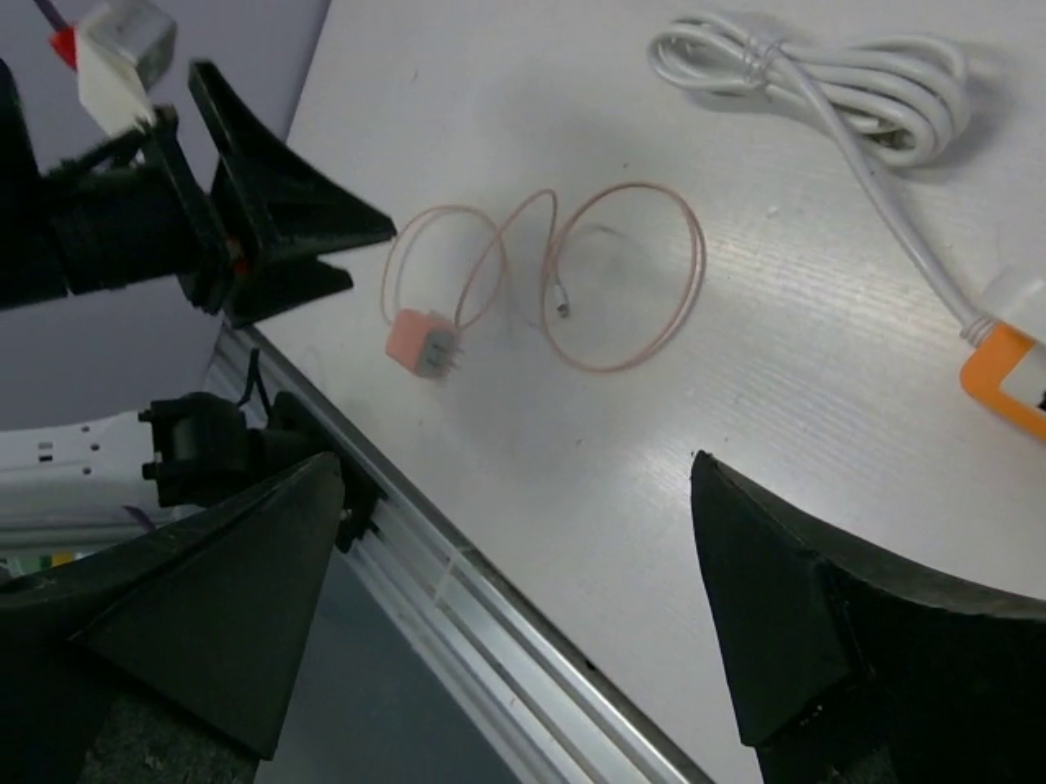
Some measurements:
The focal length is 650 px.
Input: Width across the plug at column 422, row 338, please.
1) 3.6 inches
2) 1.3 inches
3) 0.8 inches
4) 2.2 inches
Output: 4) 2.2 inches
Input: How far does the camera sit from the plug at column 422, row 338?
1) 32.6 inches
2) 19.3 inches
Output: 2) 19.3 inches
